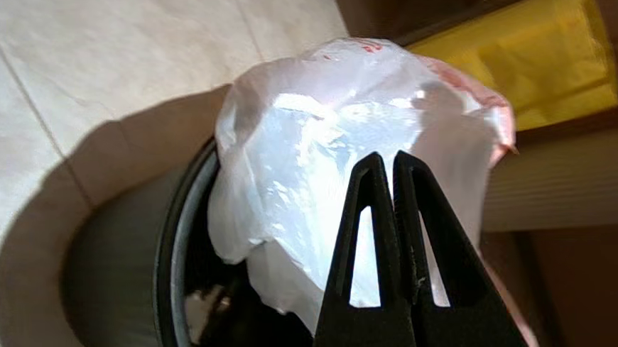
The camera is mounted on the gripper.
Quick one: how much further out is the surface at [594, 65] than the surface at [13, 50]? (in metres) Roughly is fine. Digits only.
0.10

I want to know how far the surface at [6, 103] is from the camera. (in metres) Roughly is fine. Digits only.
0.45

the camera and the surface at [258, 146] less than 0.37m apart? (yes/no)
yes

